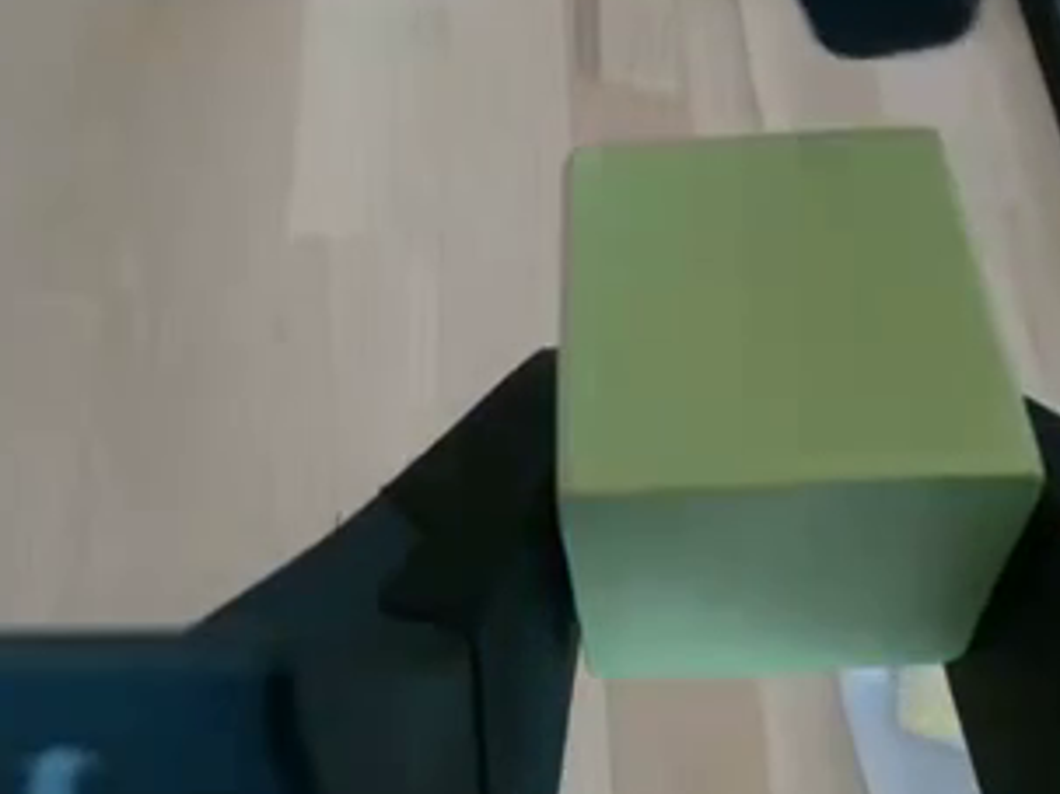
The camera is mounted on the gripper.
Which edge of the photo, left or right, is the light green block at [795, 438] farther from? left
If the robot grabbed at the view's centre and missed the light green block at [795, 438], on which side of the light green block at [795, 438] did that attempt land, left or right? left
